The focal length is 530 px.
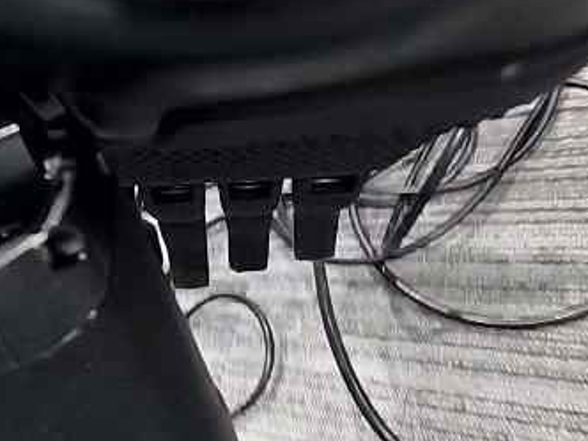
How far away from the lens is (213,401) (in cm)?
8.2

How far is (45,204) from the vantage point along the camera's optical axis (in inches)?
2.29

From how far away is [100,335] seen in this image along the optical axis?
6.2cm

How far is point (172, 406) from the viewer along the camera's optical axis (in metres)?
0.073

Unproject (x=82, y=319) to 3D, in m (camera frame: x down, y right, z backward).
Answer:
(0.011, -0.025, -0.060)

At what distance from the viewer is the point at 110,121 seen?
58 millimetres

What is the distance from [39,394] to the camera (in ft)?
0.196

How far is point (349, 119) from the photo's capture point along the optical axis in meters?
0.065

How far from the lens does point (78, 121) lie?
0.058m

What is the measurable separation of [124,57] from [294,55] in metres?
0.016

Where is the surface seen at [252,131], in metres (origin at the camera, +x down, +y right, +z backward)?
(-0.010, -0.005, -0.065)

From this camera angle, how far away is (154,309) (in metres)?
0.071

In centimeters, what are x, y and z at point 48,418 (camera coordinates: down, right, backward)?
(2.5, -3.1, -6.1)

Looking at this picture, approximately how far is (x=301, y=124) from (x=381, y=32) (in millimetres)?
15

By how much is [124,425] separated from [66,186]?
33 millimetres

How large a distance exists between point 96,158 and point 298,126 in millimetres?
24

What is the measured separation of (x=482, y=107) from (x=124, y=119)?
0.127 ft

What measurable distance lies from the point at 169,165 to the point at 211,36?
0.022 meters
